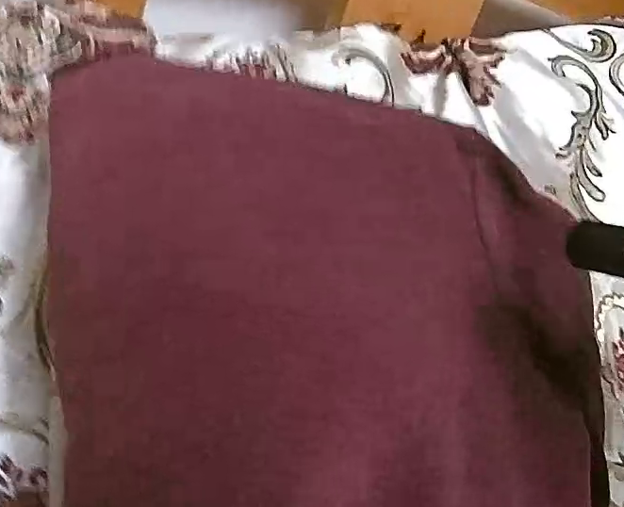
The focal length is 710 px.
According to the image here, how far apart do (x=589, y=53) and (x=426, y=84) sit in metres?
0.14

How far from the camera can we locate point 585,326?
0.881ft

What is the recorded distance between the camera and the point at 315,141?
26.4cm

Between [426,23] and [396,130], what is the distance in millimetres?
274

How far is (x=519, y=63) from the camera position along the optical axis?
1.582 ft

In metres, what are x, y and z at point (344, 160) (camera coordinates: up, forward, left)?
(0.035, 0.262, -0.012)

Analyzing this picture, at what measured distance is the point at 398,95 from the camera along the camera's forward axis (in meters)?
0.44

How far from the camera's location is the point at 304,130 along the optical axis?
10.50 inches

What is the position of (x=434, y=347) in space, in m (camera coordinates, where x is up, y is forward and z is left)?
(-0.028, 0.214, -0.038)

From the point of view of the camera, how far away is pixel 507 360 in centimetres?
23.3

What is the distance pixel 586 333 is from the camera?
266 millimetres

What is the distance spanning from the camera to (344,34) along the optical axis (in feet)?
1.57

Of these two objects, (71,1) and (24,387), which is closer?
(24,387)

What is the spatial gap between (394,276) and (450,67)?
0.29m

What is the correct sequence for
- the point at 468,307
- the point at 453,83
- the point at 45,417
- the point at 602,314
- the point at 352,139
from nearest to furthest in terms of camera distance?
the point at 45,417 < the point at 468,307 < the point at 352,139 < the point at 602,314 < the point at 453,83

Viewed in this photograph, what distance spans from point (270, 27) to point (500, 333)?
33.7 centimetres

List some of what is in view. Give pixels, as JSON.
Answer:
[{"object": "maroon garment", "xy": [309, 358]}]
